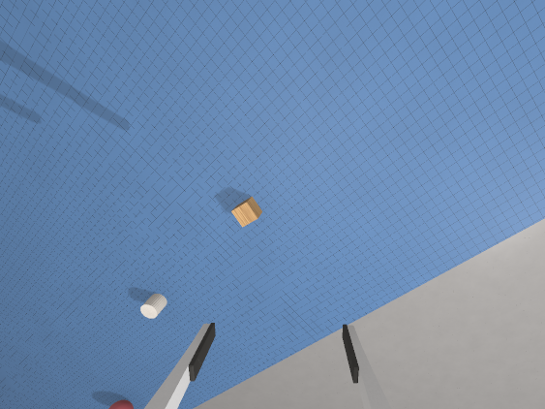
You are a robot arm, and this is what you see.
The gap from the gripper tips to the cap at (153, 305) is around 290 mm.
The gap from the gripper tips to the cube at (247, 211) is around 172 mm.
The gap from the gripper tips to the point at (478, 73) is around 273 mm.
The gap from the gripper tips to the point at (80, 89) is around 328 mm.
